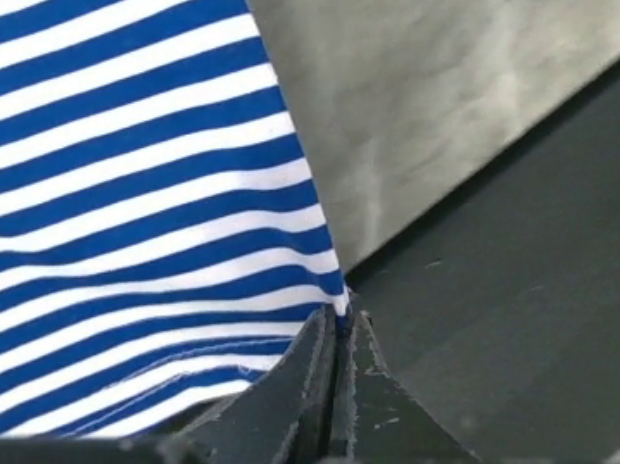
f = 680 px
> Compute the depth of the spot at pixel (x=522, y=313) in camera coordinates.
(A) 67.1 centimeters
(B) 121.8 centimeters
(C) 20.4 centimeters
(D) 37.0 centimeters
(C)
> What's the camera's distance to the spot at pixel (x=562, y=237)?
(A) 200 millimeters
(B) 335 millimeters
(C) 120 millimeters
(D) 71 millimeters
(A)
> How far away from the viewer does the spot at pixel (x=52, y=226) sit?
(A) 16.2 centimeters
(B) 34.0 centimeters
(A)
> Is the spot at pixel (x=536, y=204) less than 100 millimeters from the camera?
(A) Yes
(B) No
(B)
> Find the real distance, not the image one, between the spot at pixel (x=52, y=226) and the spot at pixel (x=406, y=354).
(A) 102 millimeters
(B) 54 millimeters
(A)
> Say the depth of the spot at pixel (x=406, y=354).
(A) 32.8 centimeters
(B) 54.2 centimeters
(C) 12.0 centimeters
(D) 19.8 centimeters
(D)
